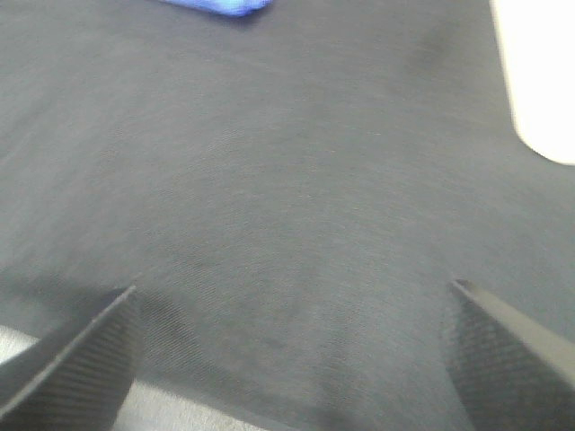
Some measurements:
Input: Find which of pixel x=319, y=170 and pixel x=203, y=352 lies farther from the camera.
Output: Comparing pixel x=319, y=170 with pixel x=203, y=352, the object at greater depth is pixel x=319, y=170.
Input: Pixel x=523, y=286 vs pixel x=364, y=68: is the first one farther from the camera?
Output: no
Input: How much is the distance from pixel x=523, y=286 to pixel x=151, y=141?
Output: Measured point to point, pixel x=523, y=286 and pixel x=151, y=141 are 29.5 centimetres apart.
